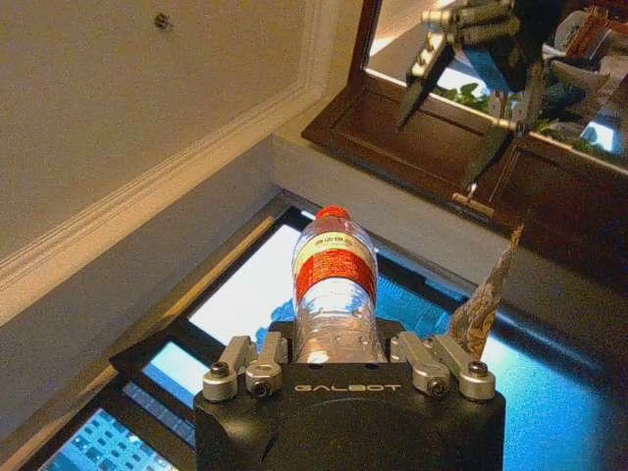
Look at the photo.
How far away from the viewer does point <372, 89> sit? about 188.6 cm
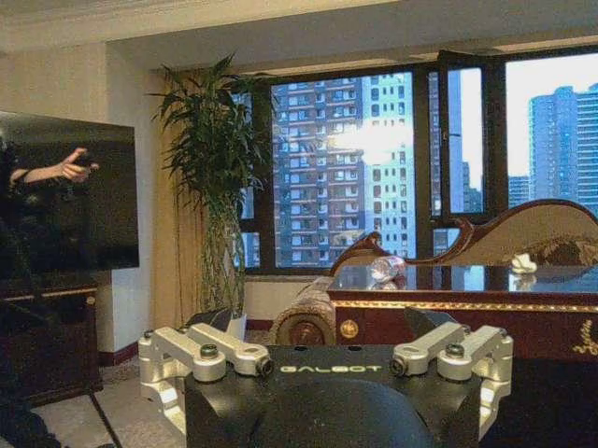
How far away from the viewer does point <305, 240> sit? about 274.8 cm
